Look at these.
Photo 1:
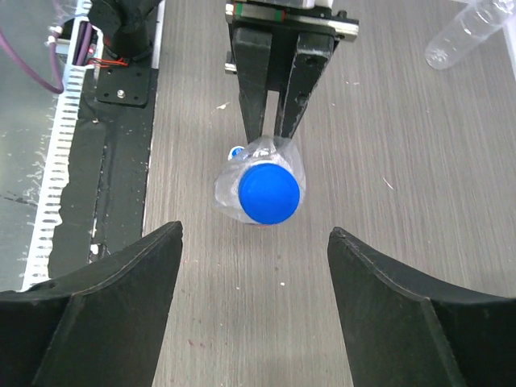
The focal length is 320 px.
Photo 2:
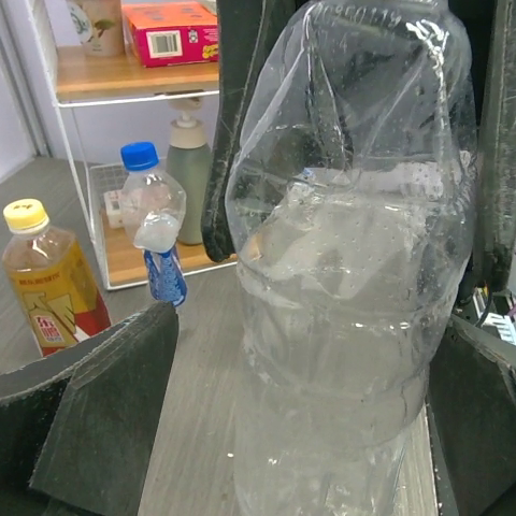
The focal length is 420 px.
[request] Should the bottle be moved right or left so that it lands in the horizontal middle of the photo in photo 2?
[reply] right
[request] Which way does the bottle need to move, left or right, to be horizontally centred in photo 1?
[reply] left
